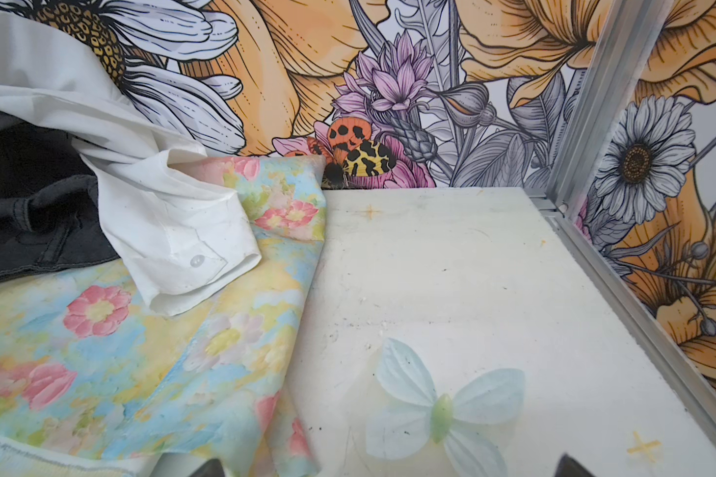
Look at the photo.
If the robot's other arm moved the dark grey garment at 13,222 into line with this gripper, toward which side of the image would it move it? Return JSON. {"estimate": "right"}
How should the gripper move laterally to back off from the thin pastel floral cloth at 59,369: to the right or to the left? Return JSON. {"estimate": "right"}
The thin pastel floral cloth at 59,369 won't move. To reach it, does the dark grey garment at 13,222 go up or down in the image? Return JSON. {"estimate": "down"}
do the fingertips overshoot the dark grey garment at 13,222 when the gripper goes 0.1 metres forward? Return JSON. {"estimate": false}
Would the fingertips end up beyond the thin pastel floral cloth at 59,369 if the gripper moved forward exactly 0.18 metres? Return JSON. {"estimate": true}
